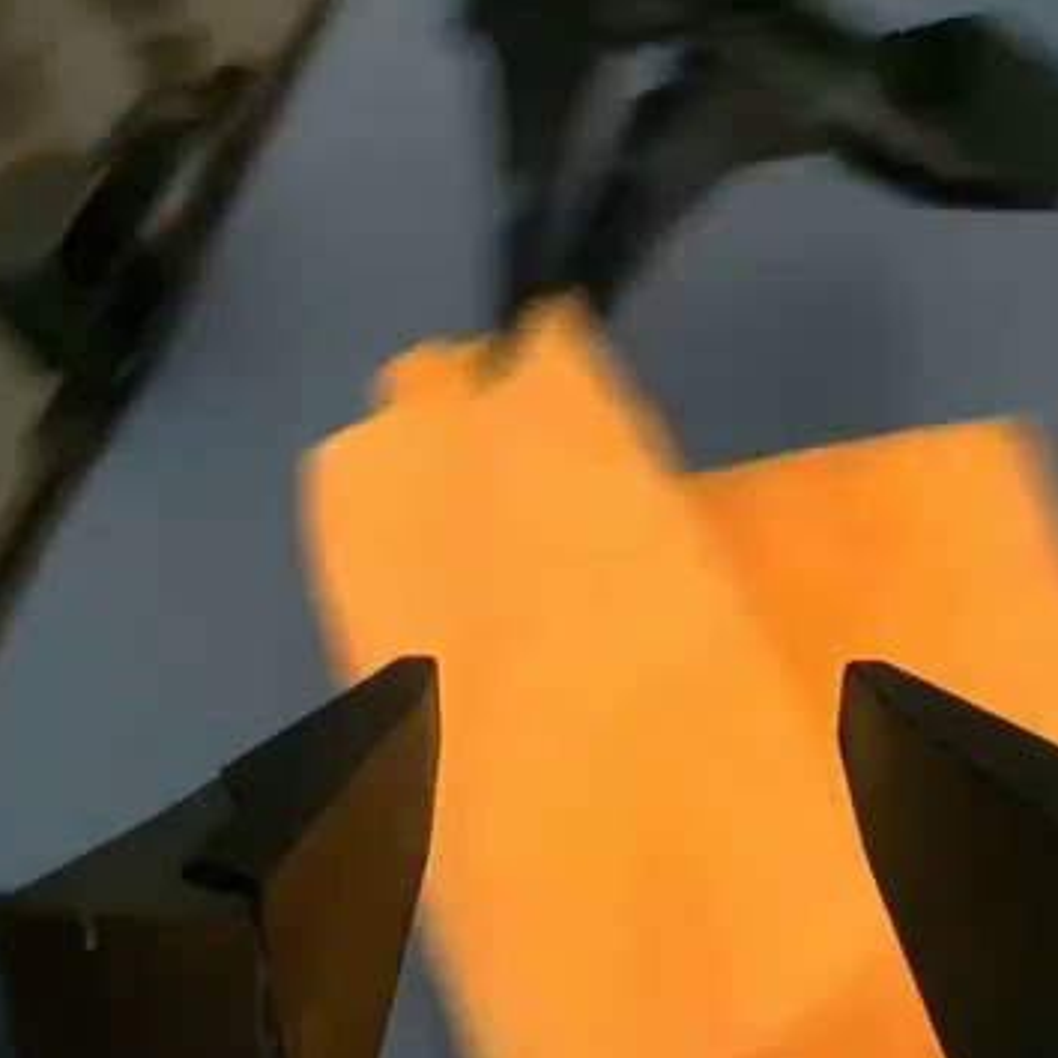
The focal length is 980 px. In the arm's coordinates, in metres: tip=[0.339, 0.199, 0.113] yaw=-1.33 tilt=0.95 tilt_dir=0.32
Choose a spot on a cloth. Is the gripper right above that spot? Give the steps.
Cloth: pixel (644, 605)
Going straight down, the gripper lands at: (658, 911)
Offset right in the image ~ 0.000 m
Offset up in the image ~ 0.059 m
Image right, in the arm's axes = (cos(yaw), sin(yaw)) = (cos(-1.33), sin(-1.33)) = (0.238, -0.971)
Image up, in the arm's axes = (-sin(yaw), cos(yaw)) = (0.971, 0.238)
Move = offset right * image right + offset up * image up = 0.000 * (0.238, -0.971) + 0.059 * (0.971, 0.238) = (0.057, 0.014) m
Goal = tip + move = (0.339, 0.199) + (0.057, 0.014) = (0.396, 0.213) m
Distance to move = sqrt(0.057**2 + 0.014**2) = 0.059 m
Lined up (within 0.02 m)? 0.059 >= 0.02, so no
